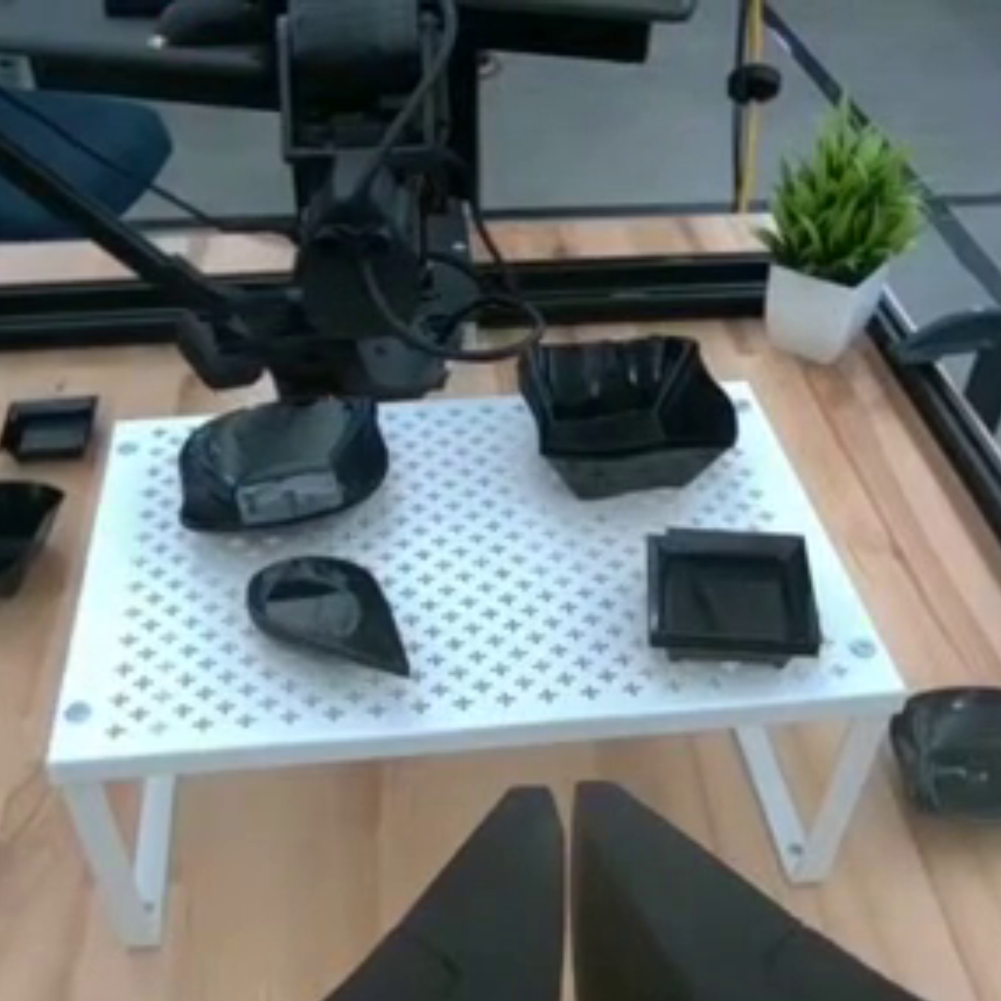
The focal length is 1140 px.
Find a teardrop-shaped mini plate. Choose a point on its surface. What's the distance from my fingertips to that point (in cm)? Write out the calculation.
Where the fingertips would meet: pixel (572, 827), depth ≈ 10.9 cm
Teardrop-shaped mini plate: pixel (316, 600), depth ≈ 43.1 cm
Ahead = object depth - fingertip depth = 43.1 - 10.9 = 32.2 cm
Right of the fingertips ≈ -6.6 cm
Down from the fingertips ≈ -3.2 cm
Straight-line distance = √(ahead² + right² + down²) = √(32.2² + (-6.6)² + (-3.2)²) = 33.0 cm
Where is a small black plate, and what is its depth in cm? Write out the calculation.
Pixel: (729, 579)
Edges: (649, 596), (813, 596)
Span in pixels = 813 - 649 = 164 px
Physical span ≈ 6.4 cm
Distance = focal length · physical span / span in pixels = 1140 · 6.4 / 164 = 44.5 cm
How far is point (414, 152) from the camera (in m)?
0.54
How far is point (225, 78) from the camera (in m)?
1.16
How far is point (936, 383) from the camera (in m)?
0.80
